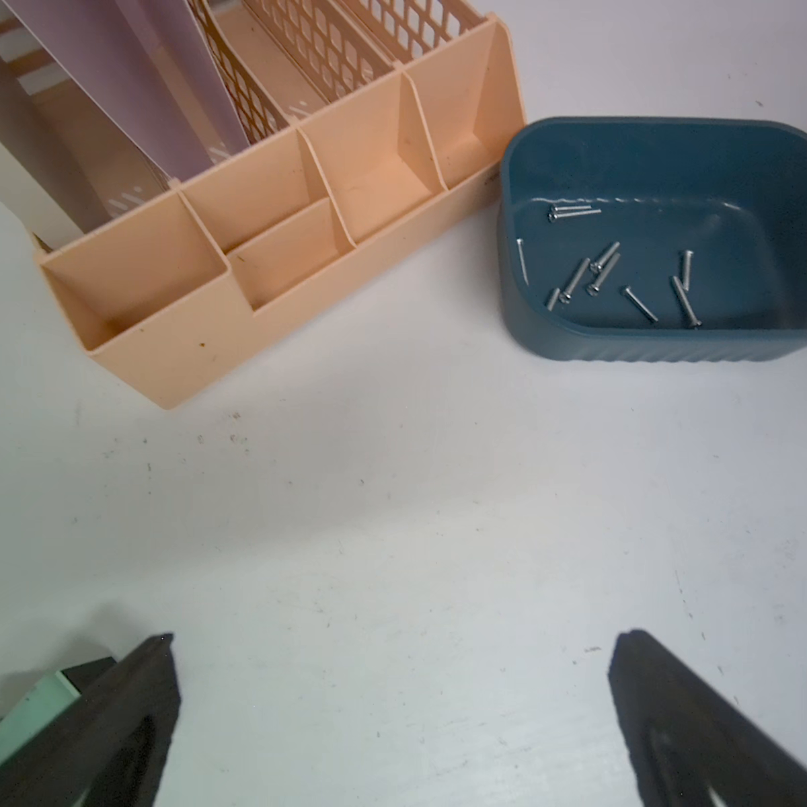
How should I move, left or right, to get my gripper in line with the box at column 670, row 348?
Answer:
right
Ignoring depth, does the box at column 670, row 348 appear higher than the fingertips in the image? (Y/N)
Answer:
Y
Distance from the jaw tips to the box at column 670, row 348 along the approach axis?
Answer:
approximately 217 millimeters
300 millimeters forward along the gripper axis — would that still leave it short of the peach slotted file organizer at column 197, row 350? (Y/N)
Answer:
N
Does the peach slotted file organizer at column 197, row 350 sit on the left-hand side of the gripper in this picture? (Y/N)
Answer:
Y
